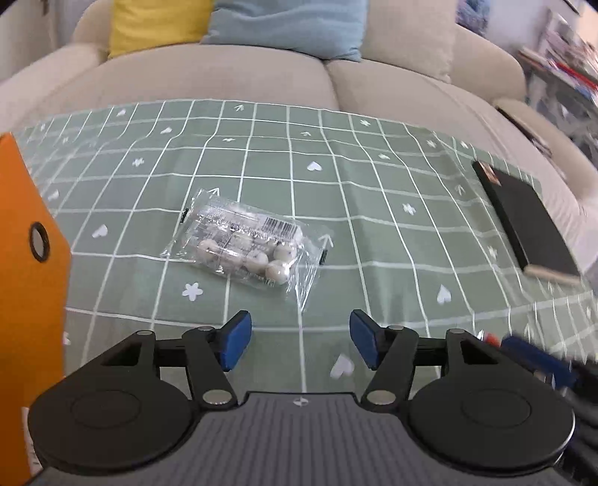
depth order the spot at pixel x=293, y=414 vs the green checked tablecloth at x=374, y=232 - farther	The green checked tablecloth at x=374, y=232.
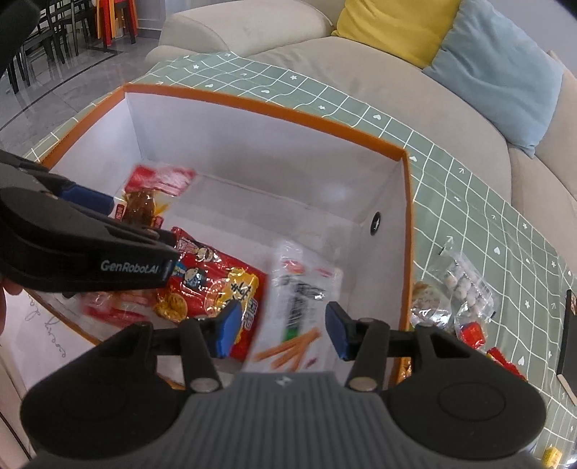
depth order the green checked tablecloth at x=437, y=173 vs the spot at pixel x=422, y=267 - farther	The green checked tablecloth at x=437, y=173.
